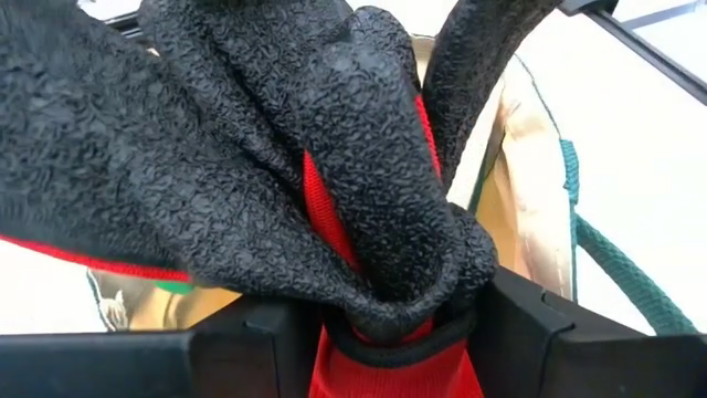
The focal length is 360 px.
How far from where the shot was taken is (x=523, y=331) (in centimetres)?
6.6

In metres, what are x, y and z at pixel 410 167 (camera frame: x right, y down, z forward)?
(0.009, -0.006, 0.061)

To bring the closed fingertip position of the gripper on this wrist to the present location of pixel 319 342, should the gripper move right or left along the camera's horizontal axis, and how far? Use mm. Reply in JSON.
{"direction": "left", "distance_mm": 19}

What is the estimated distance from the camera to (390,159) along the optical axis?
6.0 centimetres

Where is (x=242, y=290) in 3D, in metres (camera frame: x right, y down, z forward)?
(-0.021, 0.016, 0.067)

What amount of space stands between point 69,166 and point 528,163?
0.426ft

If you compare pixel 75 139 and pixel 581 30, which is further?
pixel 581 30

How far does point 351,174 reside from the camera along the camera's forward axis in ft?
0.20

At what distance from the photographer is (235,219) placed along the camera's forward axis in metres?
0.07

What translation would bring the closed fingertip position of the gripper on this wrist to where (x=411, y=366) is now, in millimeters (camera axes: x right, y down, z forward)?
(2, 16, -34)

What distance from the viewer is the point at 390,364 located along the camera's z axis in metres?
0.07

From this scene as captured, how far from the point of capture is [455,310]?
3.09 inches

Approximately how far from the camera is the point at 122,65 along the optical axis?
0.06m

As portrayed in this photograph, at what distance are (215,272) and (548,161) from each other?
112 mm

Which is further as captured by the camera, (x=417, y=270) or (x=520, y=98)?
(x=520, y=98)

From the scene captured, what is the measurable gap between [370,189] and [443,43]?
34 mm

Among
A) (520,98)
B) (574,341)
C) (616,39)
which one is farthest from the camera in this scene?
(616,39)

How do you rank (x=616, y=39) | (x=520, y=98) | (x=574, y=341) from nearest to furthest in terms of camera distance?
(x=574, y=341) < (x=520, y=98) < (x=616, y=39)

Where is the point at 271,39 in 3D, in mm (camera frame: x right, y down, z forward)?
(-16, -31, 67)

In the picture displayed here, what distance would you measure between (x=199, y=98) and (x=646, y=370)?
7.9 centimetres

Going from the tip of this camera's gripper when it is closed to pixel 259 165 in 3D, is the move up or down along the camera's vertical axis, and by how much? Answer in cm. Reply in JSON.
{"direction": "up", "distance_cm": 2.6}

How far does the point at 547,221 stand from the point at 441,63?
0.07 meters

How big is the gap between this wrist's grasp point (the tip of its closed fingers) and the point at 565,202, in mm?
59

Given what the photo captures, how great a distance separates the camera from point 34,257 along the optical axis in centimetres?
30.3

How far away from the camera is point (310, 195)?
0.07 meters
